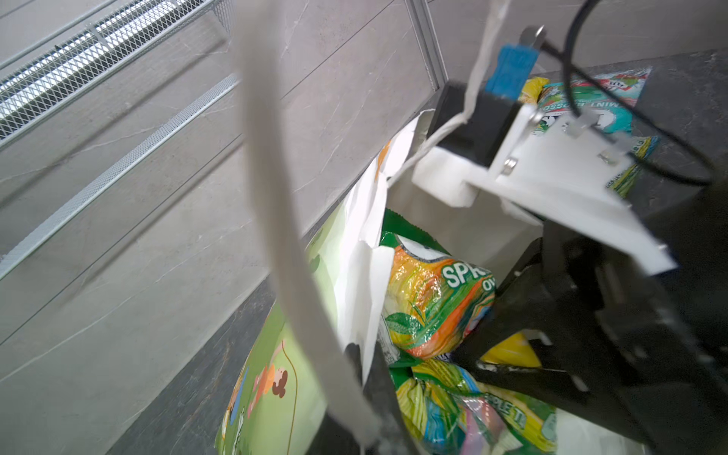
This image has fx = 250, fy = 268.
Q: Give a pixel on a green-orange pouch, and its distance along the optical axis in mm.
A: [433, 300], 125mm
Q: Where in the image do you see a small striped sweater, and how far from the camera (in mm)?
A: The camera can't see the small striped sweater from here.
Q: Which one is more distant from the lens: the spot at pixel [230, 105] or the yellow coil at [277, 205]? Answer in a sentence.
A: I don't see any yellow coil in this image.
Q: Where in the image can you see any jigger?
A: I can't spot any jigger.
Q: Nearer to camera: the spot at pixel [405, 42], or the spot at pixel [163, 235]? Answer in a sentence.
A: I'd say the spot at pixel [163, 235].
